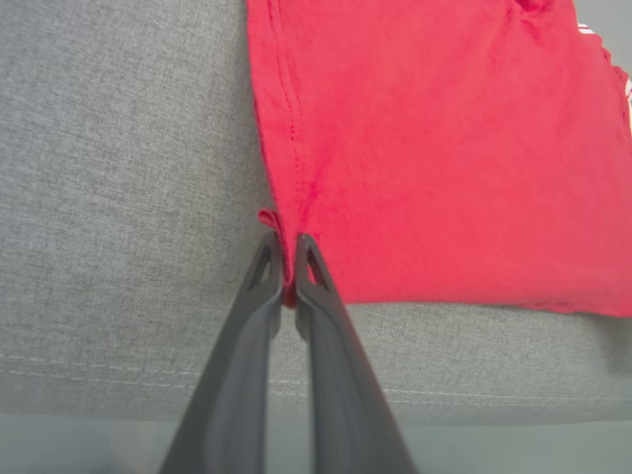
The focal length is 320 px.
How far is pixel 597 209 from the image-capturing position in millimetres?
267

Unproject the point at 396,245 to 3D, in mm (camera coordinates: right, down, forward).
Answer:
(41, 4, 169)

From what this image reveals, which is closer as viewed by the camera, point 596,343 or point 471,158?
point 471,158

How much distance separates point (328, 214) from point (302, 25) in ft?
0.327

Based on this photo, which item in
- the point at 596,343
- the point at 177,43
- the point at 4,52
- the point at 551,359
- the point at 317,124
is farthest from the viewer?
the point at 596,343

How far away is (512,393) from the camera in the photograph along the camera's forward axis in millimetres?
224

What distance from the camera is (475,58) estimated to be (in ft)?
0.725

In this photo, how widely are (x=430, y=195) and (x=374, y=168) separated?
0.124ft

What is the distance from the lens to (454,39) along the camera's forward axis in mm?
214

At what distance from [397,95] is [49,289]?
188 millimetres

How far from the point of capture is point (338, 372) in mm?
65

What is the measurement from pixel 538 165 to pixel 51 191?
285mm

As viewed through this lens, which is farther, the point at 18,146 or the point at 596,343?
the point at 596,343

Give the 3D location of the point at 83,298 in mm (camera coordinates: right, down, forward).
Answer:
(-84, 23, 107)

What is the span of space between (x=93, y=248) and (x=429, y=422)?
0.658ft

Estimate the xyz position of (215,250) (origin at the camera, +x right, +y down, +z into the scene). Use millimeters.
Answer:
(-41, 6, 129)

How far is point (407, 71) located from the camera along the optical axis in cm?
18.8

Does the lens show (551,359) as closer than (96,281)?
No

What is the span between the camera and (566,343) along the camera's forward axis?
0.245 metres

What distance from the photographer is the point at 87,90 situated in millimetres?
109

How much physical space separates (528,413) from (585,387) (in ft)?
0.216

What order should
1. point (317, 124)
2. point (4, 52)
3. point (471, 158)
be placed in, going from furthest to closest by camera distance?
point (471, 158) → point (317, 124) → point (4, 52)

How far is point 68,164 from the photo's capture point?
0.104 metres
